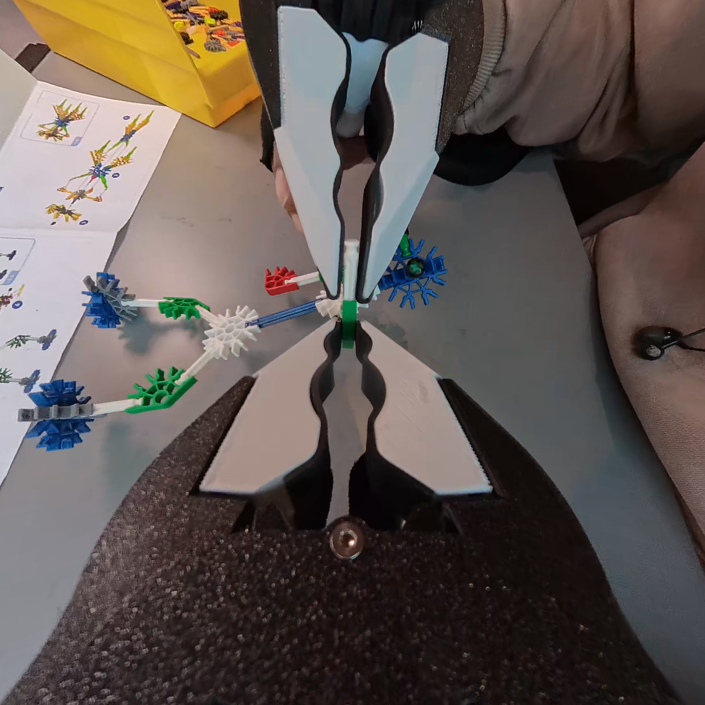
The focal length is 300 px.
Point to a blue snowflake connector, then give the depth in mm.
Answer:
[414,280], 168 mm

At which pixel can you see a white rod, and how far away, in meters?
[350,263], 0.122 meters

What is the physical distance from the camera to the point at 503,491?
0.06 metres

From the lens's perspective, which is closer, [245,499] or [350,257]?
[245,499]

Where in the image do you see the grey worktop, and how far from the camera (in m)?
[191,236], 0.252 m

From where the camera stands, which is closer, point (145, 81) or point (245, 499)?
point (245, 499)

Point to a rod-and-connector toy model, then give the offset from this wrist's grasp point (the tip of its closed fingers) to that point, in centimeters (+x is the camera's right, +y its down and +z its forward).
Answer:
(228,332), offset (-7.3, 0.2, 2.2)

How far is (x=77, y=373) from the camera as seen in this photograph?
201 millimetres

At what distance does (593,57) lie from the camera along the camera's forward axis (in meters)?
0.21

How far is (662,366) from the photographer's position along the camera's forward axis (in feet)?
0.58

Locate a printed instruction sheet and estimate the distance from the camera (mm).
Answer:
(68, 198), 264 mm

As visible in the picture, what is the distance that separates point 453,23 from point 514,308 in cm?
17.2

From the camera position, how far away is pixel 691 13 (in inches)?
7.23

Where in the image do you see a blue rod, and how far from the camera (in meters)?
(286,313), 0.175 meters

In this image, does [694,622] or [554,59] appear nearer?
[694,622]

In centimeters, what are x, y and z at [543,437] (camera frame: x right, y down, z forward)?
(12.3, 5.5, 19.1)

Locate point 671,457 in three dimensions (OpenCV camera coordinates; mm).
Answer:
(179, 59, 167)

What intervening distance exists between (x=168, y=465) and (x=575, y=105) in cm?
35.8

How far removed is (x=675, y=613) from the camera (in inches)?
6.10

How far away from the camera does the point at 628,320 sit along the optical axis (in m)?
0.20

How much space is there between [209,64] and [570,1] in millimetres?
279

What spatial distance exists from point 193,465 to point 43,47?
0.60 meters

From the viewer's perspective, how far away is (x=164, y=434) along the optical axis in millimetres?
187
